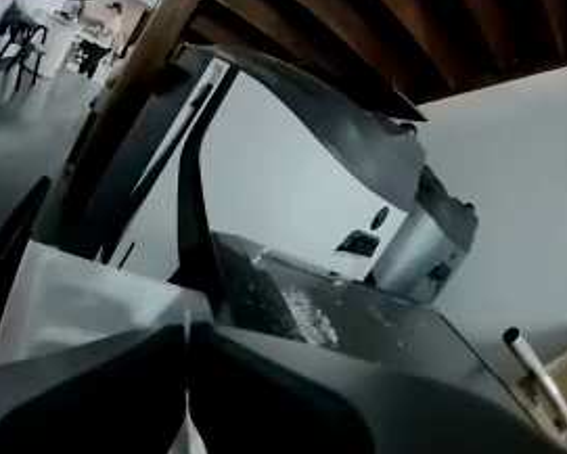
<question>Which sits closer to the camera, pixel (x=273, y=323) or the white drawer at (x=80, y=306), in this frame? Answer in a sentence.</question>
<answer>Of pixel (x=273, y=323) and the white drawer at (x=80, y=306), the lower depth value goes to the white drawer at (x=80, y=306).</answer>
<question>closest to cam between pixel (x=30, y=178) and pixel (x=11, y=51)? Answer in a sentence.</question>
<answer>When pixel (x=30, y=178) and pixel (x=11, y=51) are compared by distance to the camera, the closer is pixel (x=30, y=178).</answer>
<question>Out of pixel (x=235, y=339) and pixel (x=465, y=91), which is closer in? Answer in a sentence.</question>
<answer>Of pixel (x=235, y=339) and pixel (x=465, y=91), the one in front from the camera's view is pixel (x=235, y=339).</answer>
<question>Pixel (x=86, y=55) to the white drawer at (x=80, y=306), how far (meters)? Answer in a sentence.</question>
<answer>As the crow flies, pixel (x=86, y=55) to the white drawer at (x=80, y=306) is 4.9m.</answer>
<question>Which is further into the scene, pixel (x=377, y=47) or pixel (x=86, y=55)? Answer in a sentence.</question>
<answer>When pixel (x=377, y=47) and pixel (x=86, y=55) are compared by camera distance, the farther is pixel (x=86, y=55).</answer>
